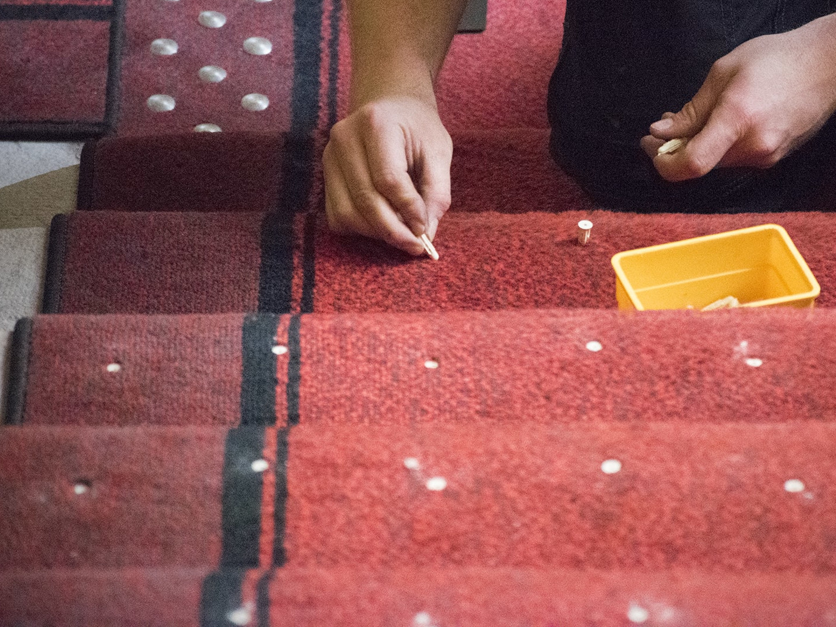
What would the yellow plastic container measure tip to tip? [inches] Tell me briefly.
It's 5.7 inches long.
